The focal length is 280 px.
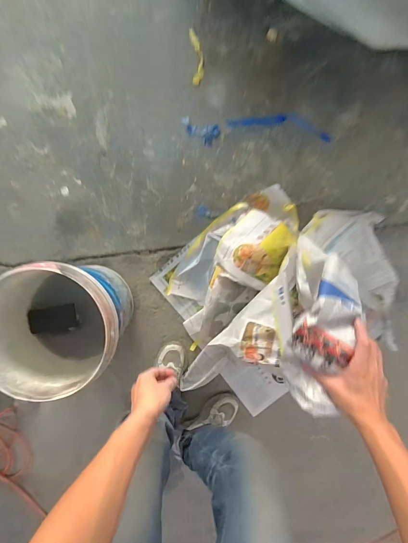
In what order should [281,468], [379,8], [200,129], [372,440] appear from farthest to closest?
[281,468] > [200,129] > [379,8] > [372,440]

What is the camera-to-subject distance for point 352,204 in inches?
38.61

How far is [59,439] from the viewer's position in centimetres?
102.3

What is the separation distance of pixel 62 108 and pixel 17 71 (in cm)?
19.5

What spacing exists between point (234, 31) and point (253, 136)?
0.36 metres

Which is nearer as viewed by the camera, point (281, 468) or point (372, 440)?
point (372, 440)

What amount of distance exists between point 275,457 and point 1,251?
49.15 inches

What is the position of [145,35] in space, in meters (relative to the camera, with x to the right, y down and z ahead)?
(-0.194, -0.777, 0.924)

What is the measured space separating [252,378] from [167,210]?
668 mm

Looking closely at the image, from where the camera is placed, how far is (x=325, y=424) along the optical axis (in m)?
1.10

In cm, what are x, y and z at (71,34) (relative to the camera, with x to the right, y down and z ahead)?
(-43.0, -76.9, 91.1)

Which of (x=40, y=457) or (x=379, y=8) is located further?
(x=40, y=457)

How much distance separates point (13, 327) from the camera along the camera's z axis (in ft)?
2.38

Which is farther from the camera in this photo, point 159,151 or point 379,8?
point 159,151

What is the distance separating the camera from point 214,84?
0.95 meters

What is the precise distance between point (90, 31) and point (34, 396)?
1.10 m

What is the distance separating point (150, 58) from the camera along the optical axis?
941 millimetres

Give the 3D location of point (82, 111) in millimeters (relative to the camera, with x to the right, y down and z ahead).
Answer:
(-395, -522, 916)

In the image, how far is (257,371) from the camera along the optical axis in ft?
3.31

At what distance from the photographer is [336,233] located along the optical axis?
2.519 feet

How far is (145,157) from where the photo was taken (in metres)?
0.95

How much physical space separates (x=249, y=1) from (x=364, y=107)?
0.53 m

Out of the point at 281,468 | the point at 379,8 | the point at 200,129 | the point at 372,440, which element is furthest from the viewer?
the point at 281,468
